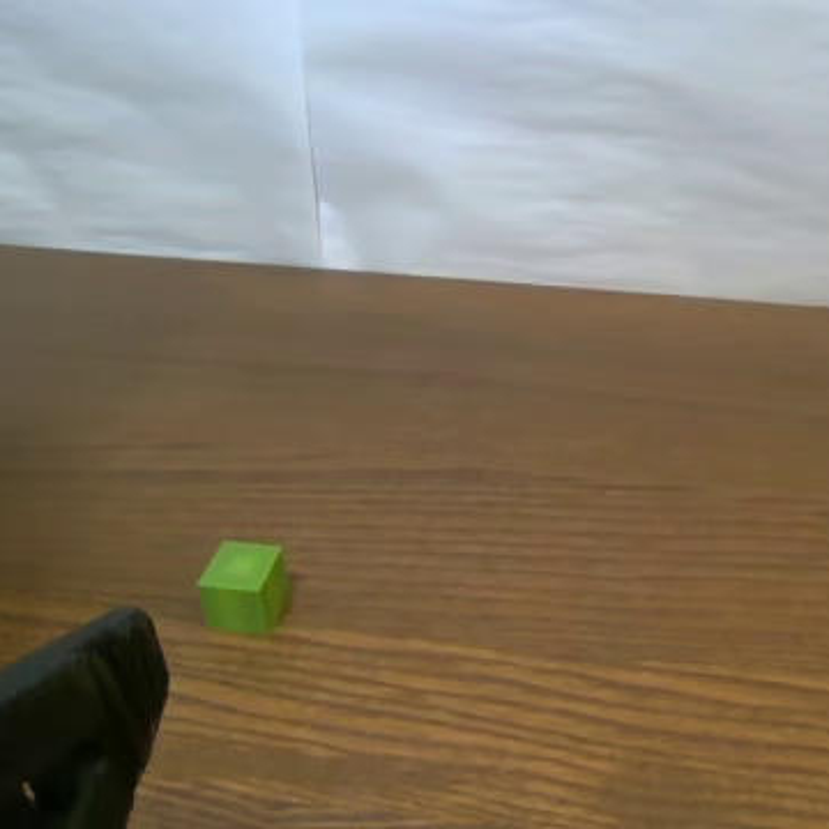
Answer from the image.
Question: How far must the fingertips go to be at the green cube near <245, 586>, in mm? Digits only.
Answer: 234

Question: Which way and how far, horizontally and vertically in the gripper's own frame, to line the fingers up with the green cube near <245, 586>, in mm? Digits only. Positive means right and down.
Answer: (-116, 126)

